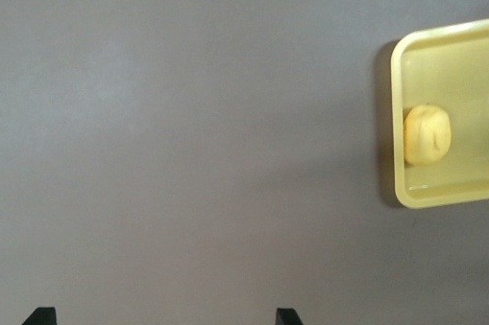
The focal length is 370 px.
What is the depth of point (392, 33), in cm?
54.5
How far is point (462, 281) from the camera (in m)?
0.622
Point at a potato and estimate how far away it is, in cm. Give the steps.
Location: (427, 135)
Edges: (427, 104), (427, 164)
Size in the image = 164 - 104 = 60 px
Physical size ≈ 8.7 cm
Depth = focal length * physical size / size in the image = 370 * 8.7 / 60 = 53.6 cm
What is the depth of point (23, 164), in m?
0.626
